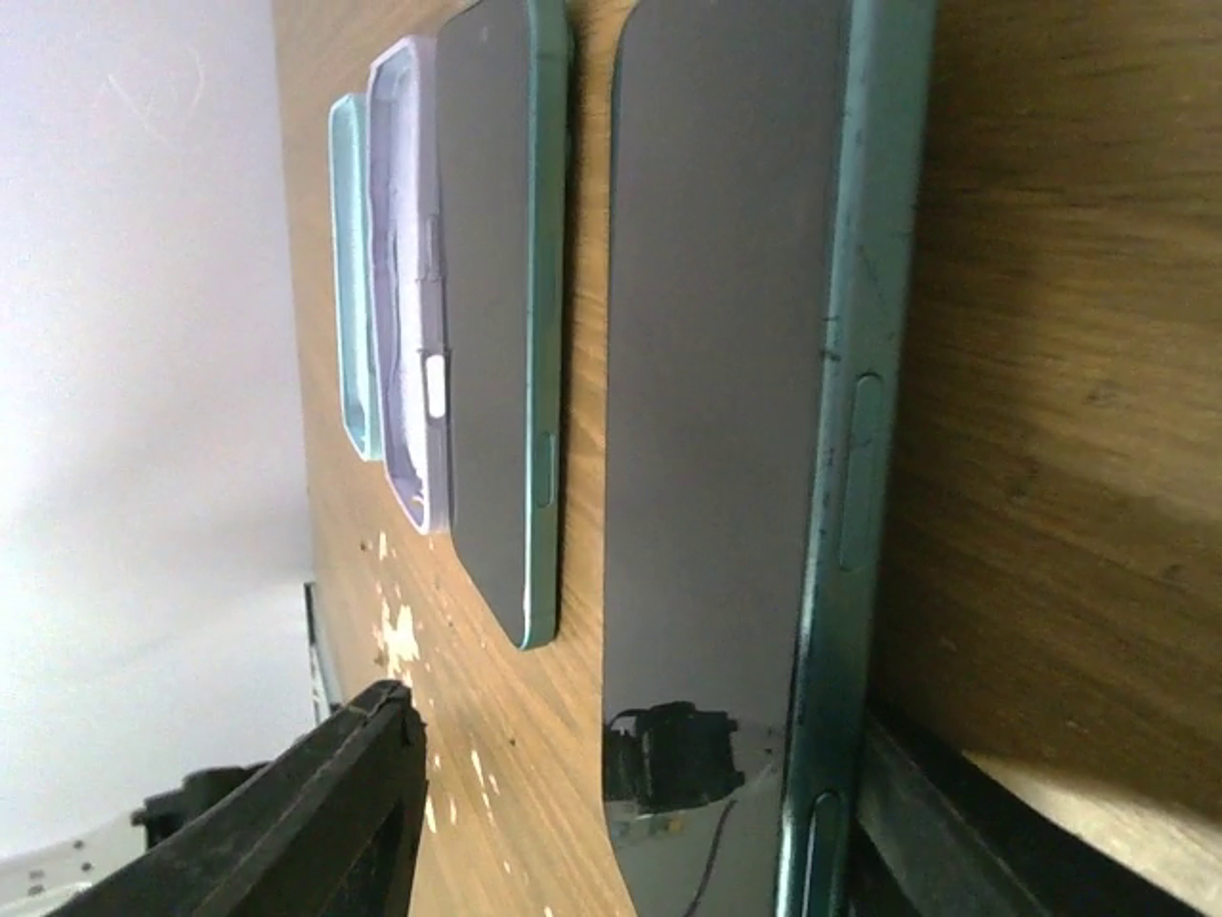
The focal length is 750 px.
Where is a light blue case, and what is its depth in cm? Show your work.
Location: (350, 115)
Endpoints: (345, 96), (363, 457)
Size in the image = √((363 − 345)² + (457 − 96)²) = 361 px
Actual size ≈ 15.6 cm
Depth = focal length × actual size ÷ size in the image = 750 × 15.6 ÷ 361 = 32.4 cm
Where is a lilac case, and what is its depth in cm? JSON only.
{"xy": [396, 277], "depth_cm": 27.9}
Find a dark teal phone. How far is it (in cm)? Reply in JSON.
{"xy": [503, 52], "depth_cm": 14.7}
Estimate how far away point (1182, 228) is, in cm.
5.6
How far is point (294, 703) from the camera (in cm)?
92.0
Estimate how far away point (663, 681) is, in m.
0.112
